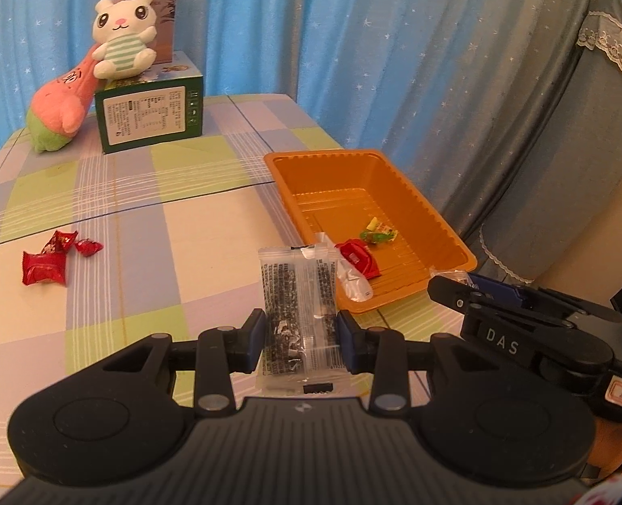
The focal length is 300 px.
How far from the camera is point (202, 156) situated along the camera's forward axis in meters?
0.503

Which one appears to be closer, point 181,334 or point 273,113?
point 181,334

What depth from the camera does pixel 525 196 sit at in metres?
0.964

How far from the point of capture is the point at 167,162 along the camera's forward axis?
469mm

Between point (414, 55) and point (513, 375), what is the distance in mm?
1030

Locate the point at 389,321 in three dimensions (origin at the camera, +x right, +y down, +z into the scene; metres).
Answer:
(0.097, 0.087, 0.362)

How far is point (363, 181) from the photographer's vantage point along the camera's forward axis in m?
0.525

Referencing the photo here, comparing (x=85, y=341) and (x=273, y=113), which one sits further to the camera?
(x=273, y=113)

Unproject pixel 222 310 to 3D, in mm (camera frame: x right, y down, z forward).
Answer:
(-100, 65, 326)

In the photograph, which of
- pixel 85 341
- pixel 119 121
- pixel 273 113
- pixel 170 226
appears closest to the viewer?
pixel 85 341

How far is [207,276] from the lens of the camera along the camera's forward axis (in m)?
0.350

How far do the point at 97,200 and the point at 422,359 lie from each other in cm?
47.9

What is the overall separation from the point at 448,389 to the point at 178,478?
0.202 ft

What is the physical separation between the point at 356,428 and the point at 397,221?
1.481ft

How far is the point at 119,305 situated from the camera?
29.3cm

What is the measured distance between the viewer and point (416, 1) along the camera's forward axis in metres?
0.629

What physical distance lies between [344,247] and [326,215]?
92 mm

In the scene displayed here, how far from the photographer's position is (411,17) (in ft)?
2.216

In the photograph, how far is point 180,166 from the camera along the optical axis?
1.543 feet

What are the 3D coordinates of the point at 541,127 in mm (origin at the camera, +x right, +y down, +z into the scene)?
(967, -510, 903)

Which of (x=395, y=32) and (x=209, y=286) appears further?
(x=395, y=32)

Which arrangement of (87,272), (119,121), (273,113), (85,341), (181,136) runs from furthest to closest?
(273,113) → (181,136) → (119,121) → (87,272) → (85,341)

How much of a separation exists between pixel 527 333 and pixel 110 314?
0.370 m
